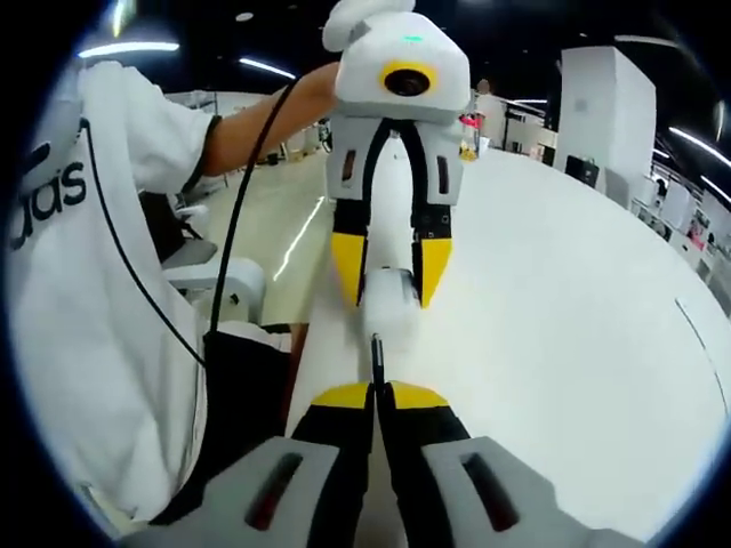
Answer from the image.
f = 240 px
Which is nearer to the camera, would you say: the surface at x=400, y=303 or the surface at x=187, y=267?
=> surface at x=400, y=303
Is the surface at x=552, y=184 at a shallower depth than the surface at x=457, y=148?
=> no
Which is more close to camera, the surface at x=198, y=226 or the surface at x=272, y=299?
=> surface at x=198, y=226
distance camera the surface at x=519, y=413
Answer in m. Number only.
=> 0.113
What distance is there between the surface at x=457, y=148 and the surface at x=198, y=226? Answer in m. Number only.
=> 1.362
